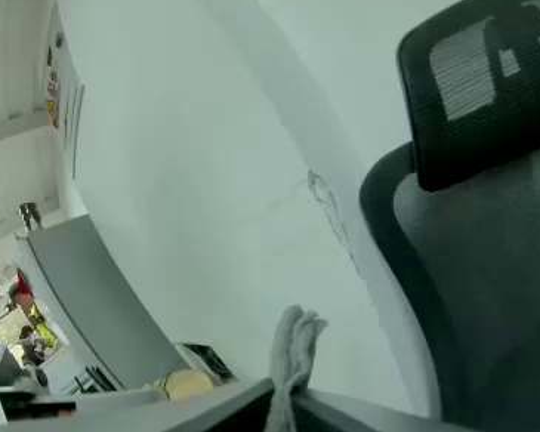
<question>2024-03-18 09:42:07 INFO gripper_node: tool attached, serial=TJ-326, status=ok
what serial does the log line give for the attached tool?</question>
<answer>TJ-326</answer>
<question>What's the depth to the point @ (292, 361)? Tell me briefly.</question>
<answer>About 9.3 cm from the camera.</answer>
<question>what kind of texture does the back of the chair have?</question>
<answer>a see-through mesh weave</answer>
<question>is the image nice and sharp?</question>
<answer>not really, it's a bit soft and hazy with a greenish tint.</answer>
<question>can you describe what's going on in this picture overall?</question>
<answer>it's a tilted indoor view, mostly filled by a pale wall with a scuffed patch on it. a black office chair with a headrest is on the right, and a grey panel or cabinet with some cluttered, colourful stuff beyond it is on the left. a grey, fuzzy-looking gripper tip pokes up from the bottom edge.</answer>
